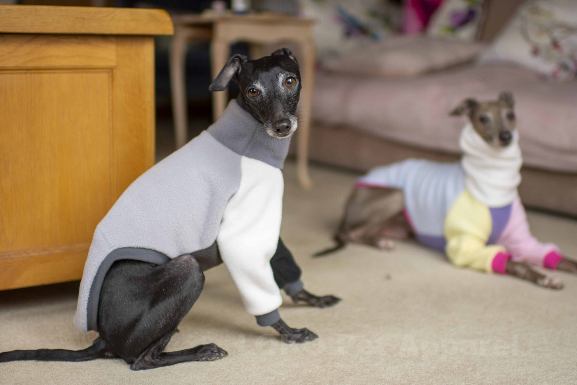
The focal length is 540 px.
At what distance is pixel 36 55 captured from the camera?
55.8 inches

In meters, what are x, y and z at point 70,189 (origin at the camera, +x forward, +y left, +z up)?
(1.54, 0.62, 0.01)

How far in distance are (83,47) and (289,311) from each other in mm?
957

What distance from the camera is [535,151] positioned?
2.53 meters

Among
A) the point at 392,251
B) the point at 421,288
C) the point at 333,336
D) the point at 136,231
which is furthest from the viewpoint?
the point at 392,251

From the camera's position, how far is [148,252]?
1.27 metres

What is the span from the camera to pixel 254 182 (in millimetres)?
1334

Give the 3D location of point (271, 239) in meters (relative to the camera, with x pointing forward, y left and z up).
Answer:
(1.35, 0.04, -0.12)

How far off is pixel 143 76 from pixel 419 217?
1233 mm

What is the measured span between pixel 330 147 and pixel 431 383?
2.48m

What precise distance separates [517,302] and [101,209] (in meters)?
1.33

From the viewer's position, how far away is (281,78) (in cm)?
133

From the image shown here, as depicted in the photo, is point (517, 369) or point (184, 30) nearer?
point (517, 369)

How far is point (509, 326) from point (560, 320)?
173mm

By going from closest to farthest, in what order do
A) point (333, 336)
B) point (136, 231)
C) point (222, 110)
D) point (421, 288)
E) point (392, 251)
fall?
point (136, 231)
point (333, 336)
point (421, 288)
point (392, 251)
point (222, 110)

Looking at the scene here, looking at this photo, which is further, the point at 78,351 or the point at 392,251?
the point at 392,251

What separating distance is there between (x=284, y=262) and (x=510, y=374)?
648 mm

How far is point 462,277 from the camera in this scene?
1945 millimetres

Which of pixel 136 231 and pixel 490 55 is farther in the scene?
pixel 490 55

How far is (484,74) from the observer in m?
3.07

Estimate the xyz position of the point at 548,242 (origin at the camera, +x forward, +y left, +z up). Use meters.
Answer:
(2.31, -1.11, -0.21)

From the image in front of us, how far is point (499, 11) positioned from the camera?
148 inches

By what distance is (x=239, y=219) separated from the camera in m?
1.32
